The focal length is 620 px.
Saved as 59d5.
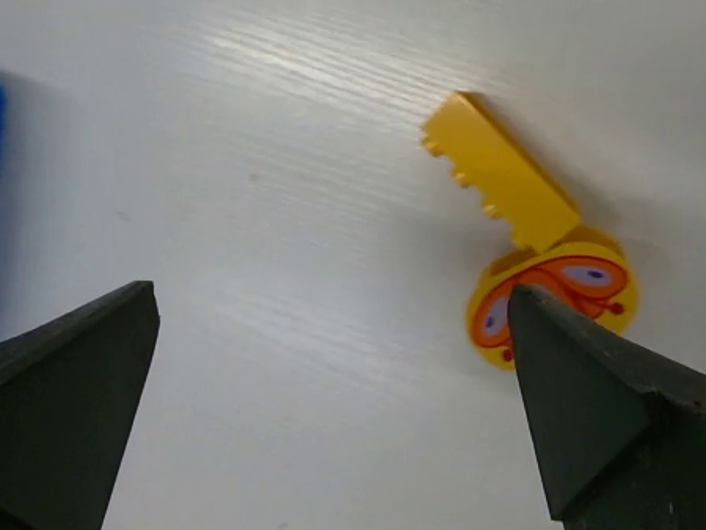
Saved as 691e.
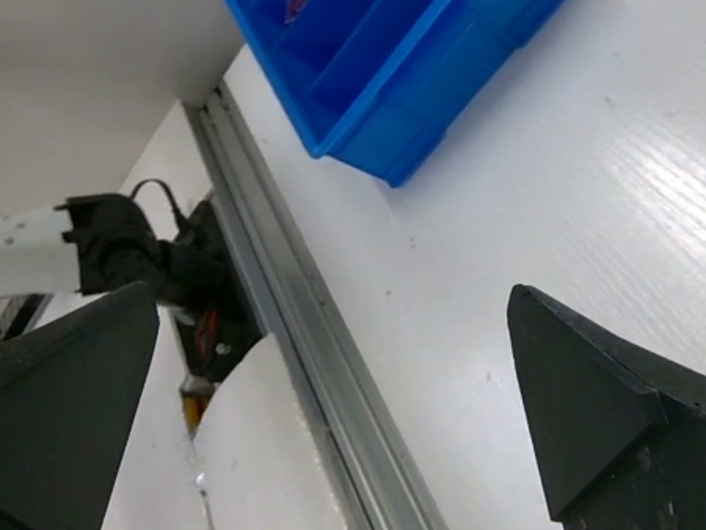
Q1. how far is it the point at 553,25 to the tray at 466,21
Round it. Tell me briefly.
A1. Straight line: 7 cm.

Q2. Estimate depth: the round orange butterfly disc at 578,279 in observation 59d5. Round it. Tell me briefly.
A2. It's roughly 22 cm from the lens.

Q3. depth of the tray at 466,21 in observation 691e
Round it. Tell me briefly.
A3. It's about 37 cm away.

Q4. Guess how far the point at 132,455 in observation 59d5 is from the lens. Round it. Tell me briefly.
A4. Roughly 34 cm.

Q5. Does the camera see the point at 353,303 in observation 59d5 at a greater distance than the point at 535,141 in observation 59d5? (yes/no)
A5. yes

